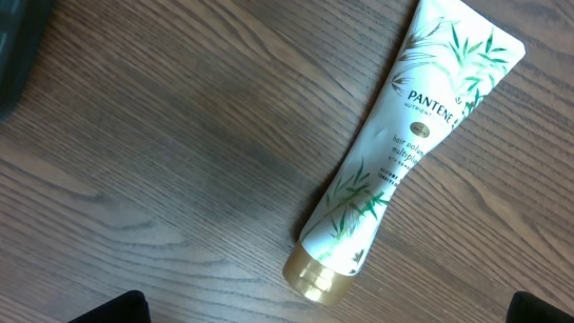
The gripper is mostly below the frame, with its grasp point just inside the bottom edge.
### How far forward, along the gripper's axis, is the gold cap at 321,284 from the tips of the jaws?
10.4cm

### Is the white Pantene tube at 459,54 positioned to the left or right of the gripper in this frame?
right

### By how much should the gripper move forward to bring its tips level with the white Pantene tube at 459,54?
15.2cm

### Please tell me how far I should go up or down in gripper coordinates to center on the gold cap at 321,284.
8.3cm down

